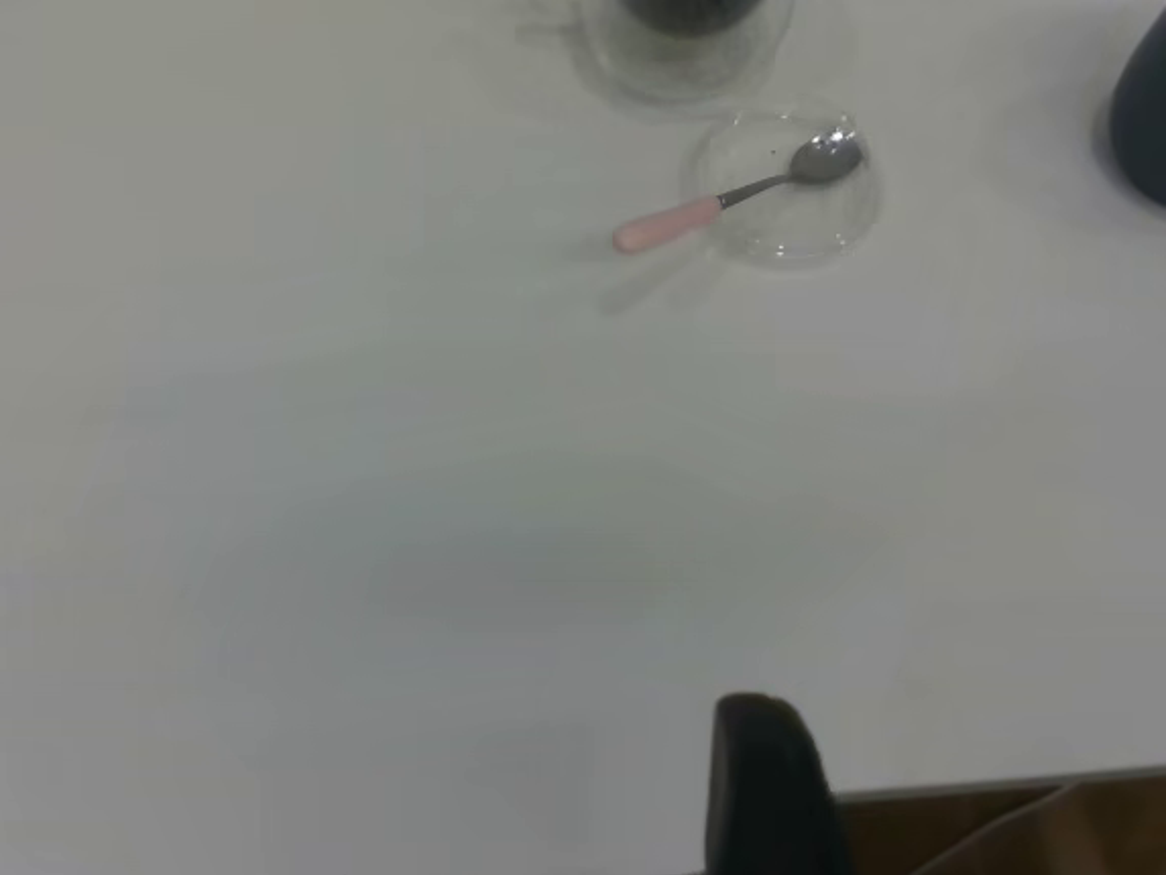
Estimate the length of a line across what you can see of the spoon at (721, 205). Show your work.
True size ≈ 12.6 cm
Opposite edges: (622, 251), (859, 143)
Apparent size = √((859 - 622)² + (251 - 143)²) = 260 px
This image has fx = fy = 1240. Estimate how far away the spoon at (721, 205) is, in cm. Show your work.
Depth = focal length · true size / apparent size = 1240 · 12.6 / 260 = 60.1 cm
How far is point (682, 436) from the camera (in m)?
0.528
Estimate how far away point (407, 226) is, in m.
0.577
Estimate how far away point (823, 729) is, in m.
0.474
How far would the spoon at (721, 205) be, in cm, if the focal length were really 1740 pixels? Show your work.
Depth = focal length · true size / apparent size = 1740 · 12.6 / 260 = 84.3 cm
